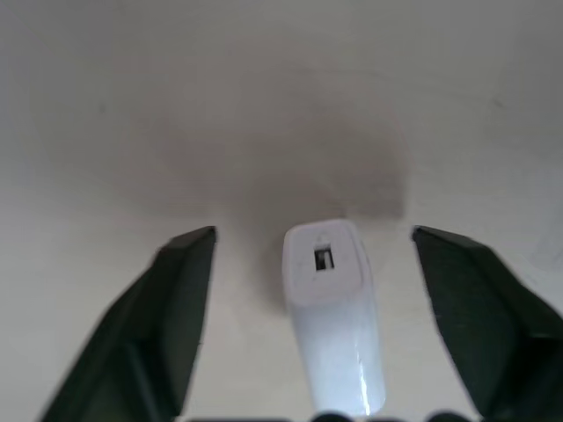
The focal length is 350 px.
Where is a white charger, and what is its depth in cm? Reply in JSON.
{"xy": [330, 316], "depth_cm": 8.4}
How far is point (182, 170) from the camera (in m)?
0.101
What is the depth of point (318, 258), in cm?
9.2
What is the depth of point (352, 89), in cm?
9.0
